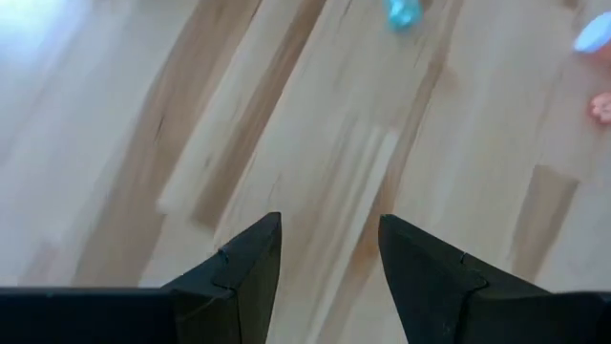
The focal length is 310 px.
How distant is the white cap at 595,36 from the gripper fingertips?
24.6 cm.
